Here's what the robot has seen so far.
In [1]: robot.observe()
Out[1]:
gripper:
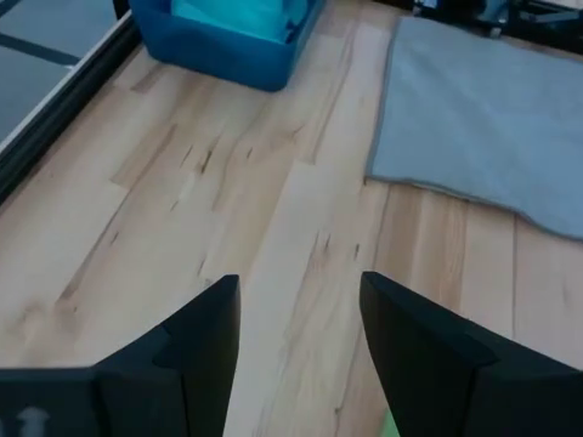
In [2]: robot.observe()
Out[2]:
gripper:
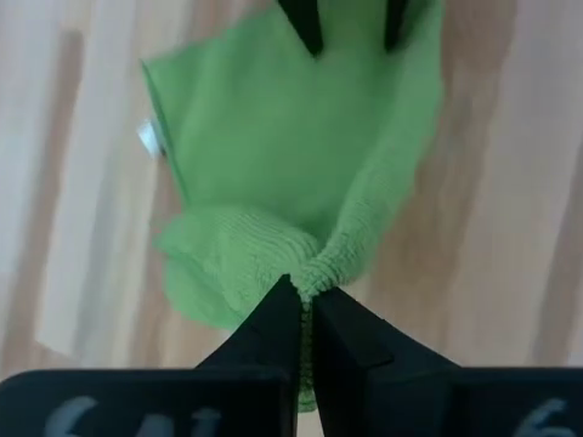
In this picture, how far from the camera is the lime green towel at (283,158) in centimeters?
25.9
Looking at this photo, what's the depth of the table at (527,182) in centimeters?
22.4
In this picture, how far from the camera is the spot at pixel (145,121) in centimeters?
29.6
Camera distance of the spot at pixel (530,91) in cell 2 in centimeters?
22.5
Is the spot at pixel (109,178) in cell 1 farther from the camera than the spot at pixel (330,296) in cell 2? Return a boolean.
True
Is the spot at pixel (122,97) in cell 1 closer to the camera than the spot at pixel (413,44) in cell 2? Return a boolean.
False
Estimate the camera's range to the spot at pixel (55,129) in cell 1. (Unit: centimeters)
36.6
